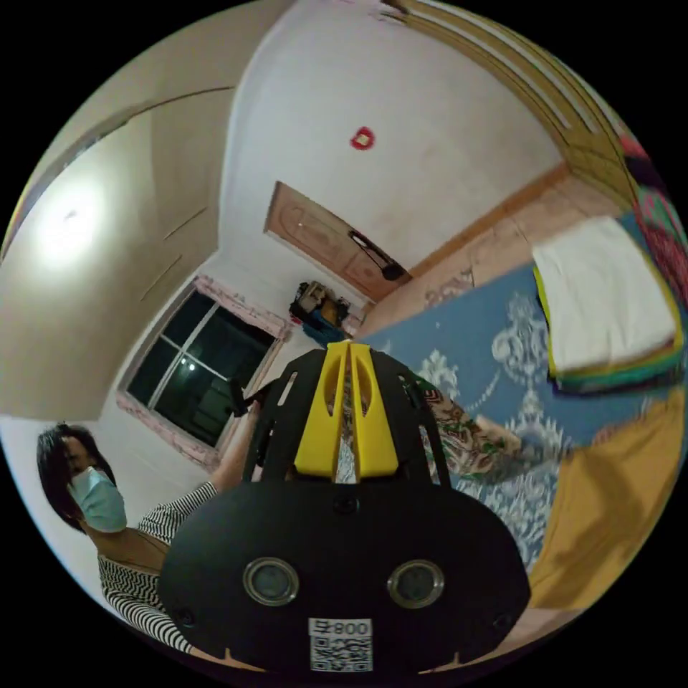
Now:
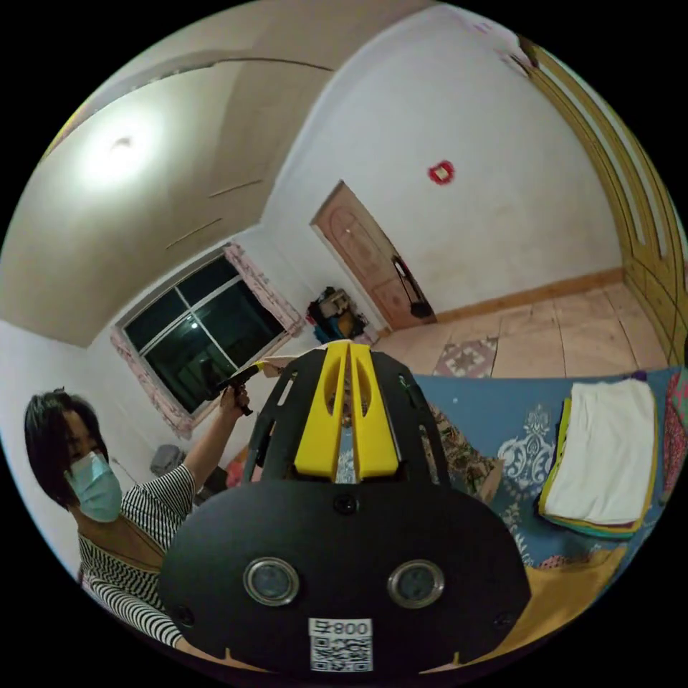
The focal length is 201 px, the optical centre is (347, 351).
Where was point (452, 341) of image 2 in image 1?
[430, 288]
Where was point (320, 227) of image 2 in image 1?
[274, 231]
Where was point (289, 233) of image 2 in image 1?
[248, 248]
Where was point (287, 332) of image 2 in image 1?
[277, 339]
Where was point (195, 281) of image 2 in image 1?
[177, 323]
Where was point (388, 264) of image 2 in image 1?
[347, 241]
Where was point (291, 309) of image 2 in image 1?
[274, 317]
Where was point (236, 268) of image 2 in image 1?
[211, 297]
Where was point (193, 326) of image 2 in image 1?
[191, 368]
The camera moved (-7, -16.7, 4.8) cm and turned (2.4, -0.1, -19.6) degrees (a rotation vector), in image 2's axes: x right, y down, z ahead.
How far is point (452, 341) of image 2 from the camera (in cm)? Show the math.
Same point in image 1: (430, 288)
Lens distortion: too large to triangulate
Depth by eye ≈ 243.6 cm
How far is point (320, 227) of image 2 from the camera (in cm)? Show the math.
Same point in image 1: (274, 231)
Lens distortion: too large to triangulate
Depth by eye ≈ 346.5 cm
